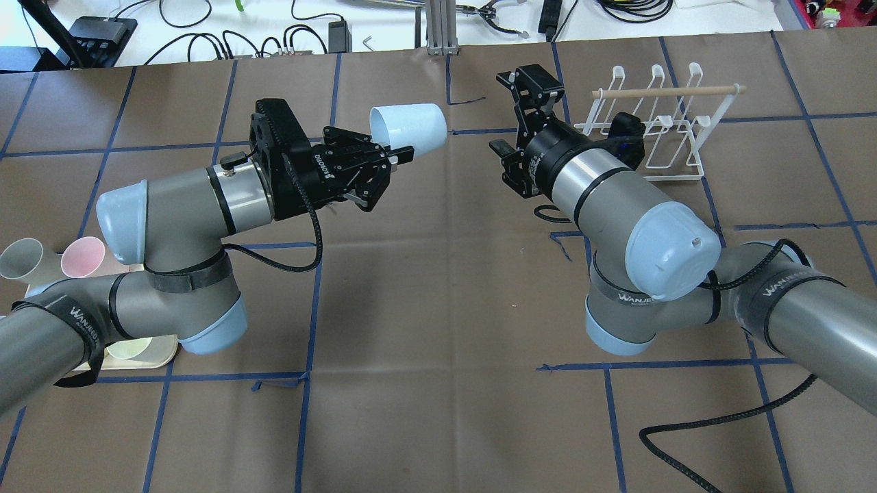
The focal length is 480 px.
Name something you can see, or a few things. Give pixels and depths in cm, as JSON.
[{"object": "black power adapter", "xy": [340, 42], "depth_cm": 118.4}, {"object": "aluminium frame post", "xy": [442, 41], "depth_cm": 103.6}]
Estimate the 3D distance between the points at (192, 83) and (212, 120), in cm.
13.1
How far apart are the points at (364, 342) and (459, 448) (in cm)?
22.8
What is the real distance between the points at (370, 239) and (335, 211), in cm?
9.3
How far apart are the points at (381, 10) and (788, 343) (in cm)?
118.5
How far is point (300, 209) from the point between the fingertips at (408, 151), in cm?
15.9
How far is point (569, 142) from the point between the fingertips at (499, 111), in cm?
16.2
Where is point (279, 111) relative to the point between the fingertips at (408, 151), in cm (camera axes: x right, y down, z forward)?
-12.1, -1.6, -12.6
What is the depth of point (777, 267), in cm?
44.3
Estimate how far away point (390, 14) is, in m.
1.243
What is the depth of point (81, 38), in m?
1.245
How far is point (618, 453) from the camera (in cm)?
72.2
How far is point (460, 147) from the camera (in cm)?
96.5
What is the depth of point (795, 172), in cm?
90.3
